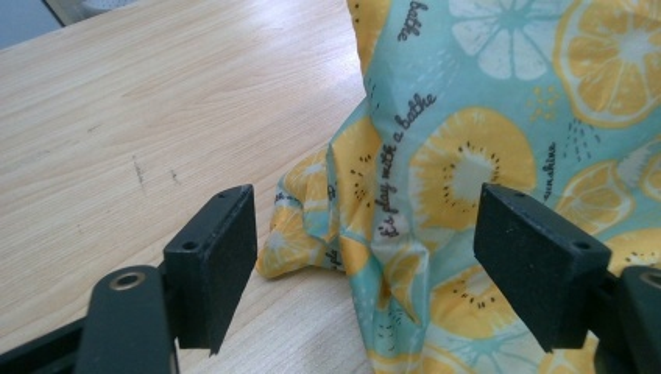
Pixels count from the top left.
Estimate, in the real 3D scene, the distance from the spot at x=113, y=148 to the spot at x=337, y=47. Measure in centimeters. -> 19.9 centimeters
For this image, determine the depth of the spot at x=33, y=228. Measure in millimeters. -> 213 millimeters
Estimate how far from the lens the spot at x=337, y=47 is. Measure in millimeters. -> 298 millimeters
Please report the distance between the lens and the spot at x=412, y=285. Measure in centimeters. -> 13.2 centimeters
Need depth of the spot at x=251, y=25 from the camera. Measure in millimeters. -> 336 millimeters
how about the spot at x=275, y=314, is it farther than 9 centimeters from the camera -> yes
